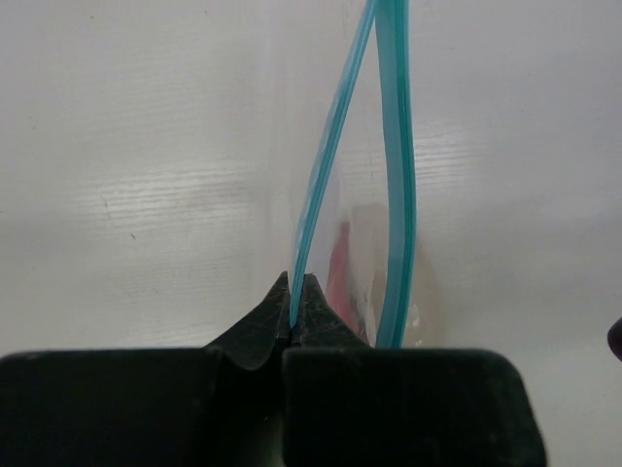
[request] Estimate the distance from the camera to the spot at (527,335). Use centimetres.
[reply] approximately 32 centimetres
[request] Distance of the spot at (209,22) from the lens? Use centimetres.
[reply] approximately 27 centimetres
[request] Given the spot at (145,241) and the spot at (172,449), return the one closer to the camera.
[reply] the spot at (172,449)
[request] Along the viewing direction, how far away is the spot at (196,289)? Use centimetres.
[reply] approximately 29 centimetres
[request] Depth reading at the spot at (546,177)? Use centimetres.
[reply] approximately 31 centimetres
